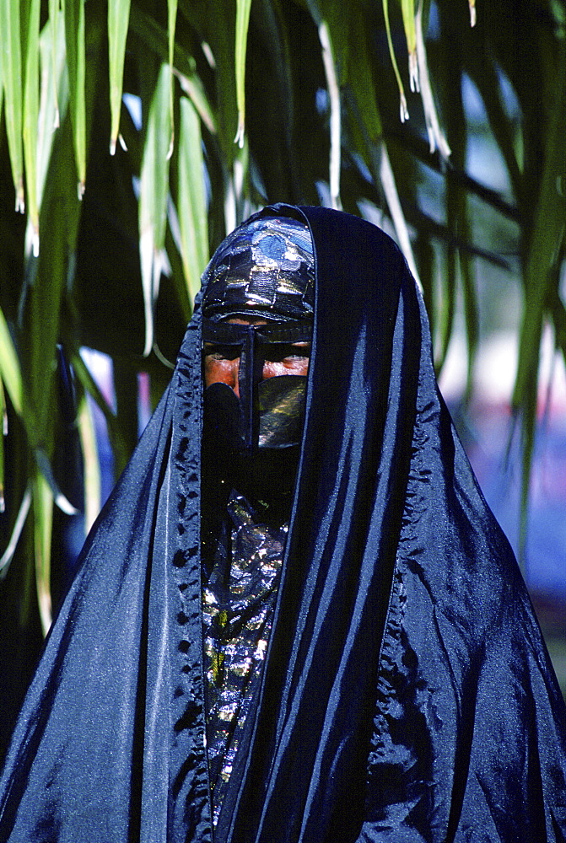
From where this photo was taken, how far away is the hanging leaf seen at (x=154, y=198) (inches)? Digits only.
56
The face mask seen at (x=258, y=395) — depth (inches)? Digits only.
45
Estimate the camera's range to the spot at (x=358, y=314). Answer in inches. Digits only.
45
